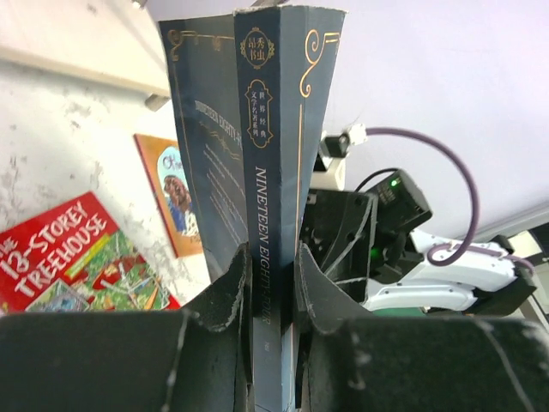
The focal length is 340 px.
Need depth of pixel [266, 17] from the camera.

7.7 centimetres

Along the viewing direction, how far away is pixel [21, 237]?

29.3 centimetres

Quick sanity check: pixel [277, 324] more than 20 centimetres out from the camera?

no

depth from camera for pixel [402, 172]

36.4 centimetres

